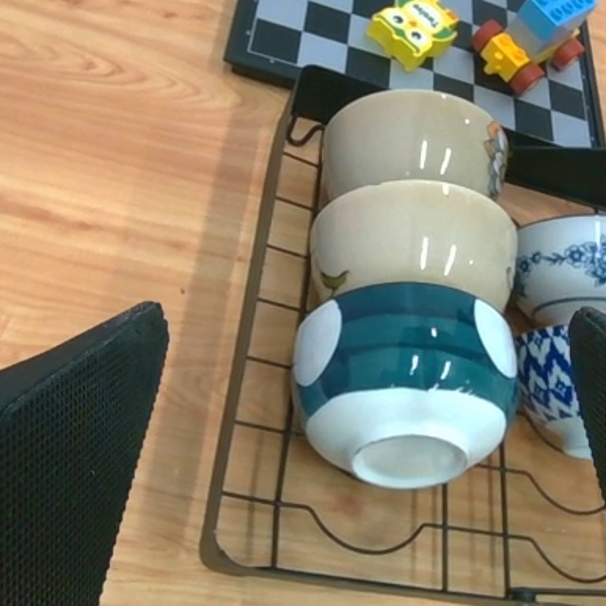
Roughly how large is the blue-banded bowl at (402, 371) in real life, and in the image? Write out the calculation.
Actual size ≈ 10.3 cm
Opposite edges: (295, 391), (516, 380)
Apparent size = √((516 − 295)² + (391 − 380)²) = 221 px
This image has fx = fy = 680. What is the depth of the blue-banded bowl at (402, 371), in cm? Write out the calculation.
Distance = focal length × actual size / apparent size = 680 × 10.3 / 221 = 31.7 cm
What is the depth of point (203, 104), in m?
0.47
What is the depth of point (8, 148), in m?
0.41
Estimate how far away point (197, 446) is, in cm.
36.0
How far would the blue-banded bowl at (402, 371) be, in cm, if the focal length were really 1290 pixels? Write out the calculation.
Distance = focal length × actual size / apparent size = 1290 × 10.3 / 221 = 60.1 cm
